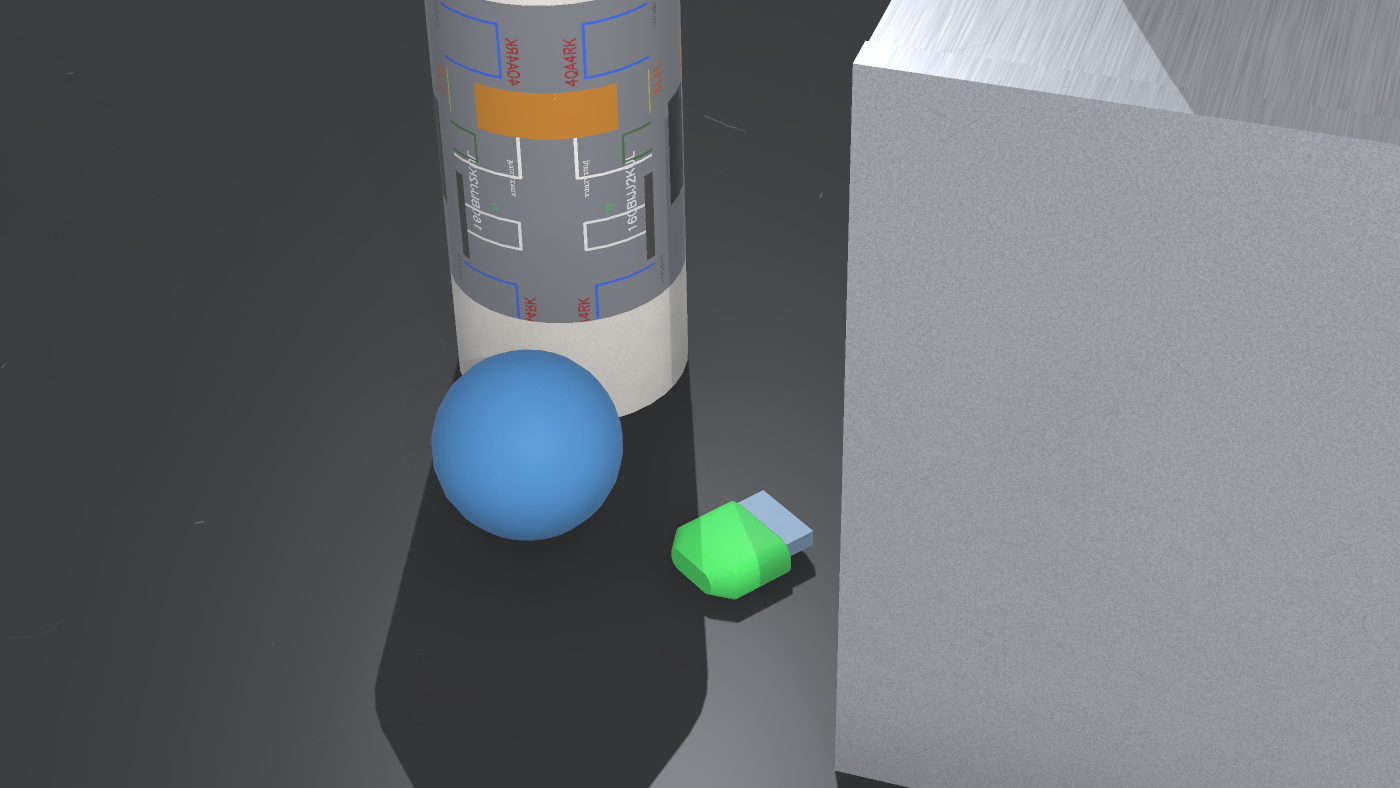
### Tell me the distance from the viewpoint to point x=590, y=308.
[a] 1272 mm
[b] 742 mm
b

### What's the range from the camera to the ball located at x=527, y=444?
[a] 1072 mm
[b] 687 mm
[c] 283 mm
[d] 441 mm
b

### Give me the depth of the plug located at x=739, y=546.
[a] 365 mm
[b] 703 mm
b

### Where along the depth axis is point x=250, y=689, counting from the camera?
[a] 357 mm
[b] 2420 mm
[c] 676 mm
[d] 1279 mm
c

